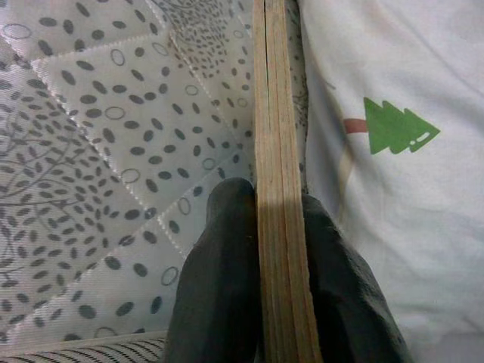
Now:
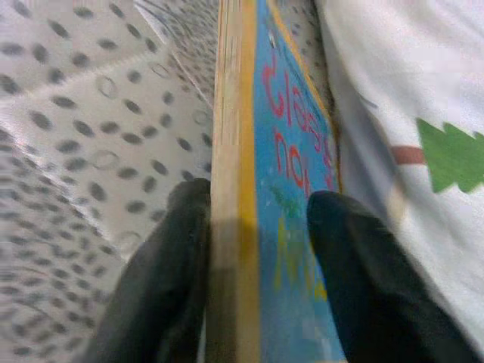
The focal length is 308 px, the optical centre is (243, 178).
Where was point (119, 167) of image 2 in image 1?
[125, 119]
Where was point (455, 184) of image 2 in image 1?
[388, 148]
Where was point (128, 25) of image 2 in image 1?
[135, 10]
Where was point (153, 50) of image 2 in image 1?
[155, 32]
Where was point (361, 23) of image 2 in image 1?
[329, 21]
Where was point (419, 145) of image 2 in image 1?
[364, 118]
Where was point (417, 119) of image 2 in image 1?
[364, 98]
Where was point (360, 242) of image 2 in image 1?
on the gripper
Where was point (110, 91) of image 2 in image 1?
[120, 61]
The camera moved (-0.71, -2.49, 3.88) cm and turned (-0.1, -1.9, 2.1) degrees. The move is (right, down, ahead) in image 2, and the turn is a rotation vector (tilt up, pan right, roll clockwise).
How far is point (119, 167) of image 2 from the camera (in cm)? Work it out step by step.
Match in image 1: (125, 119)
Lens distortion: small
With the camera's turn undone = (125, 119) rotated by (0.1, 1.9, -2.1) degrees = (134, 123)
Disparity in y = 123 - 167 = -44 px
Pixels from centre = 123 - 178 = -55 px
Depth = (focal length × move down - pixels from centre × move ahead) / disparity = (308 × (-2.49) - (-55) × 3.88) / (-44) = (-766.92 - (-213.4)) / (-44) = -553.52 / (-44) = 12.6 cm
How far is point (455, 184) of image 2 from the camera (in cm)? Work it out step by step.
Match in image 1: (388, 148)
Lens distortion: small
With the camera's turn undone = (388, 148) rotated by (0.1, 1.9, -2.1) degrees = (399, 141)
Disparity in x = 399 - 455 = -56 px
Pixels from centre = 399 - 243 = 156 px
Depth = (focal length × move right - pixels from centre × move ahead) / disparity = (308 × (-0.71) - 156 × 3.88) / (-56) = (-218.68 - 605.28) / (-56) = -823.96 / (-56) = 14.7 cm
